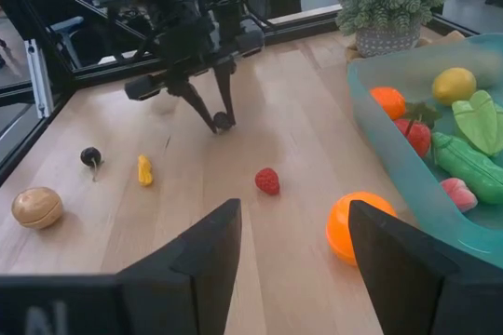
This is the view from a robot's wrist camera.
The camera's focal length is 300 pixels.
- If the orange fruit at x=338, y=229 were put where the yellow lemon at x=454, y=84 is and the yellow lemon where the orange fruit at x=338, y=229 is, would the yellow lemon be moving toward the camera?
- Yes
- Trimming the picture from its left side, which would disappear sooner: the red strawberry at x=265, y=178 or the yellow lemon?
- The red strawberry
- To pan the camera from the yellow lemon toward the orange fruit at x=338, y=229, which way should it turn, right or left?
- Left
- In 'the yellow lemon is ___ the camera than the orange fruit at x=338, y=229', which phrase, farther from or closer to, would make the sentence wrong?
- Closer to
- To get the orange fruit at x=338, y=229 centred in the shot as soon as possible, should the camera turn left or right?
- Right
